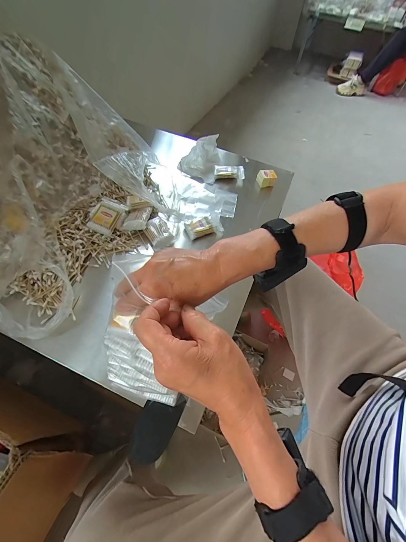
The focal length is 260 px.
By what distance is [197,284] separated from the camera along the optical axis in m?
0.283

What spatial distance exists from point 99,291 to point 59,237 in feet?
0.498

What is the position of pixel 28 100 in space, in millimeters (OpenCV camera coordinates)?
(-357, -348, 522)

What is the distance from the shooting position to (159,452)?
15.71 inches

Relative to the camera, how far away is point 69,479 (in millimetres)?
608

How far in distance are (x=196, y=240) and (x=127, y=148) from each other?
33.8 cm

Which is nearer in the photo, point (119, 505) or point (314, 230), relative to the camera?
point (314, 230)

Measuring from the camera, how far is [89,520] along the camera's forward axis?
1.128 feet

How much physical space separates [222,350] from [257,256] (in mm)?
109

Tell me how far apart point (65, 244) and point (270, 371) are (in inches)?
30.07

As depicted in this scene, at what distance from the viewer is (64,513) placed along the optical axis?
2.369 feet

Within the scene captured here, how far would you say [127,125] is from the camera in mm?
684

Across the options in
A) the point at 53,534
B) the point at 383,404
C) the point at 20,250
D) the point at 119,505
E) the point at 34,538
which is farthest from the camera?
the point at 53,534

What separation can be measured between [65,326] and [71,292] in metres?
0.066

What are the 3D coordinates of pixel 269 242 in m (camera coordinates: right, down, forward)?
(0.075, -0.031, 0.285)

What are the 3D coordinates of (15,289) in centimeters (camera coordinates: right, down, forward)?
(-35.9, 3.5, 48.9)

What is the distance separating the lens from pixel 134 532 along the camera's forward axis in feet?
1.033

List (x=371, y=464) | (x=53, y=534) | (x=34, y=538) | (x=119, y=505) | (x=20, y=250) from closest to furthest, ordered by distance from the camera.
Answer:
(x=371, y=464) < (x=119, y=505) < (x=20, y=250) < (x=34, y=538) < (x=53, y=534)

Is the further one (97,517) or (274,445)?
(97,517)

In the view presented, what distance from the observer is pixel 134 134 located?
70.5cm

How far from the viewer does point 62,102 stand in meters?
0.598

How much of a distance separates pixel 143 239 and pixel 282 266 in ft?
1.345

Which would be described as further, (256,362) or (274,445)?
(256,362)
